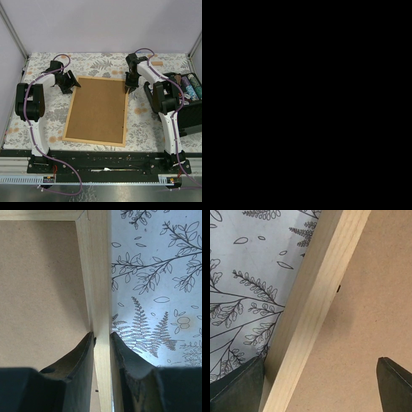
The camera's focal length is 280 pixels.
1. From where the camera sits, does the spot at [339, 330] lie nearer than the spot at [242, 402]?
No
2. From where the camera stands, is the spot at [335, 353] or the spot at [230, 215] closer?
The spot at [230, 215]
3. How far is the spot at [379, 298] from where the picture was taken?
17.0 cm
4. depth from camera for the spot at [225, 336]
13.4 cm
